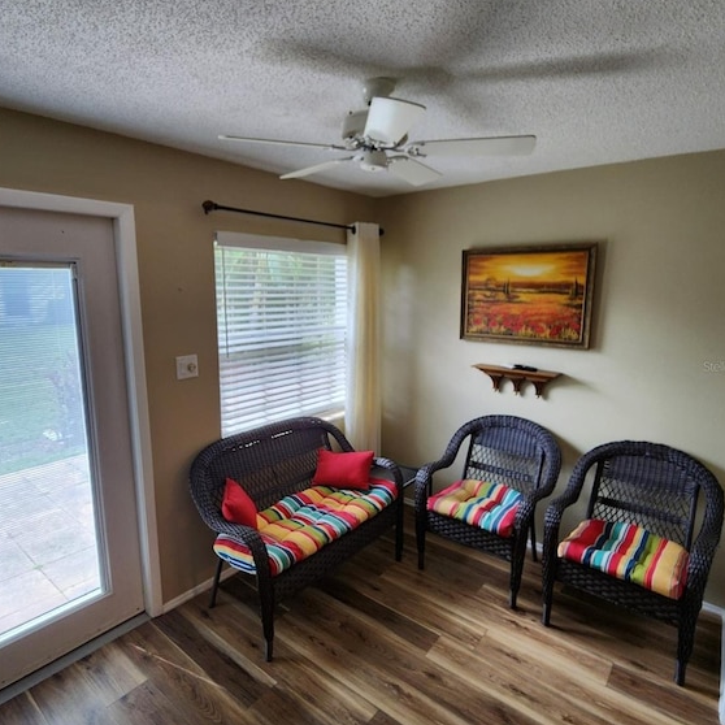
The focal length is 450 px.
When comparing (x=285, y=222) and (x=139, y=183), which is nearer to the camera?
(x=139, y=183)

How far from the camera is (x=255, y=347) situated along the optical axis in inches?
114

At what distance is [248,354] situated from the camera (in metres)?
2.85

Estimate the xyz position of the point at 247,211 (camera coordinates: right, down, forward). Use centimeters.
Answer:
(-69, -90, 268)

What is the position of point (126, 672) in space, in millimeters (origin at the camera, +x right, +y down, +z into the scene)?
(-1097, 1439, 2046)

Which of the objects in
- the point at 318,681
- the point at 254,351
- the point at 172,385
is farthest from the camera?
the point at 254,351

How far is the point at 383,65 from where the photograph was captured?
4.84ft

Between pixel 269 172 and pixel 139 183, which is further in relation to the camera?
pixel 269 172

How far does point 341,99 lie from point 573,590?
286cm

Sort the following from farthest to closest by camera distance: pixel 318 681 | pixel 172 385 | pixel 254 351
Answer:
1. pixel 254 351
2. pixel 172 385
3. pixel 318 681

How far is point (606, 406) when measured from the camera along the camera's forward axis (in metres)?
2.83

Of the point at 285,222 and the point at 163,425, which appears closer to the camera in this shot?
the point at 163,425

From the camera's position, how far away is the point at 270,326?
9.76 feet

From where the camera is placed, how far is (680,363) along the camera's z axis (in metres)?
2.59

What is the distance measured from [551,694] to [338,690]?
36.8 inches

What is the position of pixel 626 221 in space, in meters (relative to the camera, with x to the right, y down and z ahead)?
(1.51, -0.81, 2.67)

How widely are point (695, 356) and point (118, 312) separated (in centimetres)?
303

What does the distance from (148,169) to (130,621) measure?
7.71 feet

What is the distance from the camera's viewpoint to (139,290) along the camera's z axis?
2200mm

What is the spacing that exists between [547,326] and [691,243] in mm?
836

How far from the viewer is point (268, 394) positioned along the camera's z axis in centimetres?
301

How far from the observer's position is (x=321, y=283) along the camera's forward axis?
131 inches

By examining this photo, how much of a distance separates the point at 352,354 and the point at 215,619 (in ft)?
6.29
